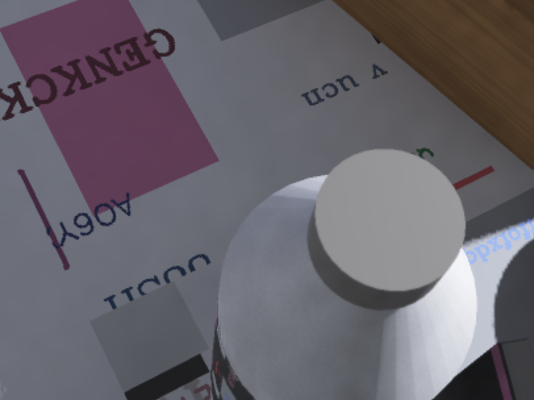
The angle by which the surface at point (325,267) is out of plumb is 1 degree.
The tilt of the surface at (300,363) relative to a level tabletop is 59 degrees.
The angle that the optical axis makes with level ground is 66 degrees.
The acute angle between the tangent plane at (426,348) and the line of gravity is 31 degrees.
